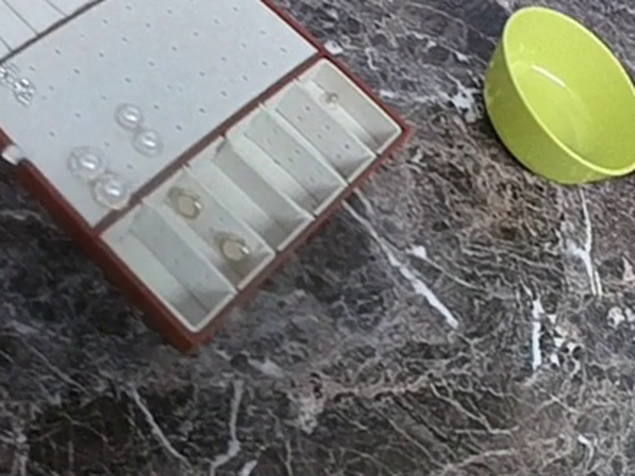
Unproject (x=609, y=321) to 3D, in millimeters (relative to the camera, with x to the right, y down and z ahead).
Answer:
(178, 49, 339)

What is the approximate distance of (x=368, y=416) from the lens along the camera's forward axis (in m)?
0.264

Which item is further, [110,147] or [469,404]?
[469,404]

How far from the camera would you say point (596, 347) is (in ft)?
1.077

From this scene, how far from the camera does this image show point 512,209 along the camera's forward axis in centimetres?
33.9

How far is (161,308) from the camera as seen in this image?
22.5 centimetres

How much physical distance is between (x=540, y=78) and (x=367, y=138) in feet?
0.510

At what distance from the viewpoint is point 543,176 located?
33.8cm

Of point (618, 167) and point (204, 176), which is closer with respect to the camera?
point (204, 176)

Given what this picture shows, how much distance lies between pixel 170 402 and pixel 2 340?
0.241ft

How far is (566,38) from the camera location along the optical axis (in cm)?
35.5

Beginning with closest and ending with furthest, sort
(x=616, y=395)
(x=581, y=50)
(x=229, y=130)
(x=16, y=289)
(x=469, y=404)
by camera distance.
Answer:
(x=16, y=289) < (x=229, y=130) < (x=469, y=404) < (x=616, y=395) < (x=581, y=50)

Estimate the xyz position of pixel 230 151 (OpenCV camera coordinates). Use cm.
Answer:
(-3.7, -3.8, 26.1)

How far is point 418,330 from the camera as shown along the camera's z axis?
0.945ft

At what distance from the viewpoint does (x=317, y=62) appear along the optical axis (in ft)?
0.971

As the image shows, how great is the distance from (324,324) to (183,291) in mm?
71

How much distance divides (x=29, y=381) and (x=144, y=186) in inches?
3.62

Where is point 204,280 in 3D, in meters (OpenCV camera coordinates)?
(-0.044, 0.017, 0.235)

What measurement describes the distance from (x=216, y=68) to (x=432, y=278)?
0.147 m

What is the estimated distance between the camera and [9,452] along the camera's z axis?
204mm

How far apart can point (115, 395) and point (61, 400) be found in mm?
22

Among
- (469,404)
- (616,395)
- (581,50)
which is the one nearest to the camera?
(469,404)

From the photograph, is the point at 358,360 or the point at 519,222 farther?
the point at 519,222
